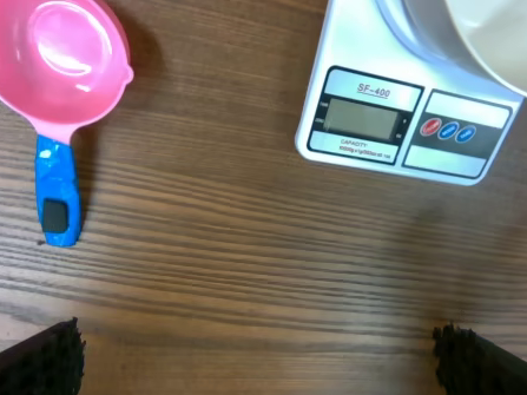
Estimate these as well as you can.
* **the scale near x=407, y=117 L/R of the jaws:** right
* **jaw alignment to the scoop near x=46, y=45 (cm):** left: 12.4, up: 6.2
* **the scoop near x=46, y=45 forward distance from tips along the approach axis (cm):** 16.1
